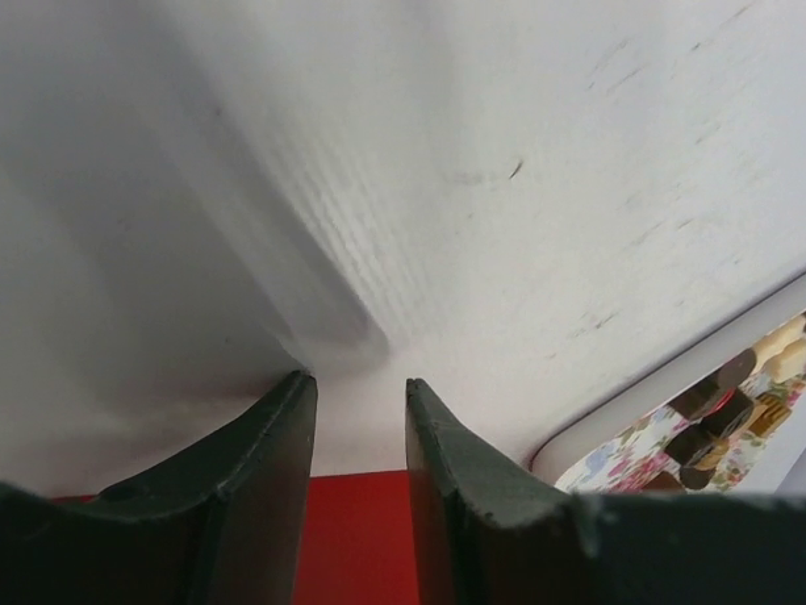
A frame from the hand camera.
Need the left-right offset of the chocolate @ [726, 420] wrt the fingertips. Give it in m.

right: 0.209 metres

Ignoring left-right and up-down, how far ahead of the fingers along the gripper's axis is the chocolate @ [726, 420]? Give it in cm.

around 8.6 centimetres

